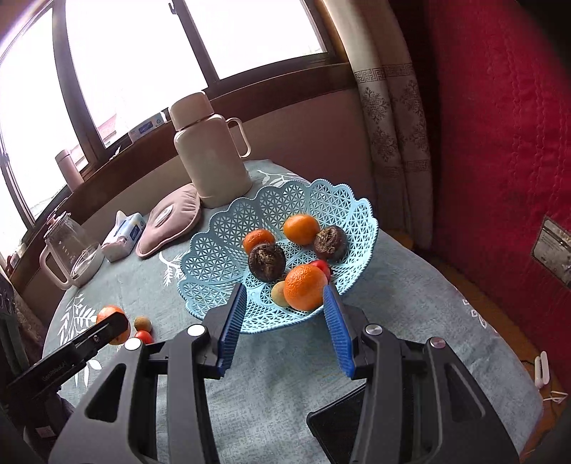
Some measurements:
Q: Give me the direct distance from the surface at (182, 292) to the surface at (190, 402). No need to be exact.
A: Around 7 in
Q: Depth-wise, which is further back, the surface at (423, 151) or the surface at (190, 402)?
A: The surface at (423, 151)
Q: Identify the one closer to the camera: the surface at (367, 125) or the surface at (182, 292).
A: The surface at (182, 292)
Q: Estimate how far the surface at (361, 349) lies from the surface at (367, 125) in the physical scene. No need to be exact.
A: Around 36 in
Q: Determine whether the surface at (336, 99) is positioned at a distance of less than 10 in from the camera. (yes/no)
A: No
